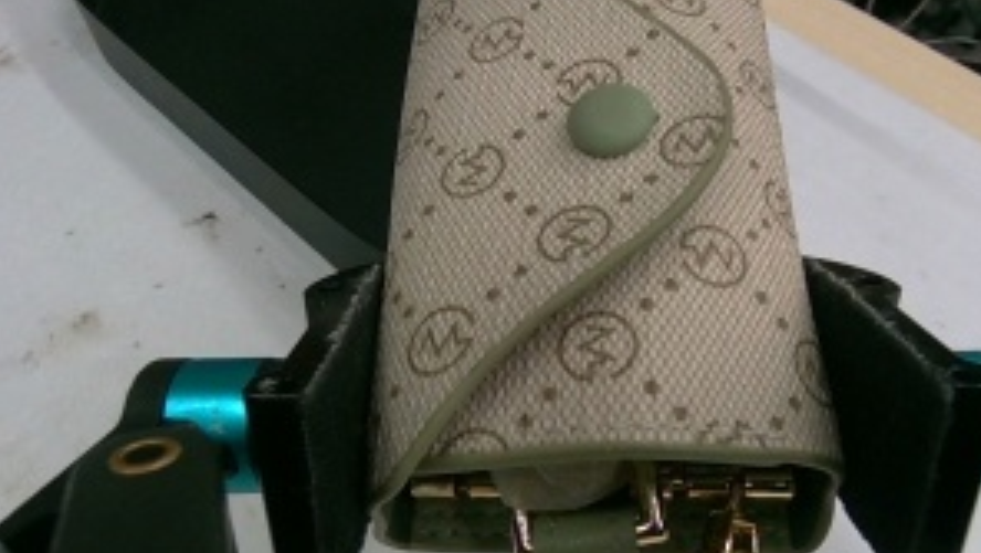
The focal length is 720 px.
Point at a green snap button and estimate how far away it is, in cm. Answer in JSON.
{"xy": [611, 117], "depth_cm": 9.3}
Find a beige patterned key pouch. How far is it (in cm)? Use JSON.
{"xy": [601, 382], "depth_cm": 8.3}
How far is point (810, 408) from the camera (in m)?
0.087
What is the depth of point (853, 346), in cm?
8.8
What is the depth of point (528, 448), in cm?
8.2
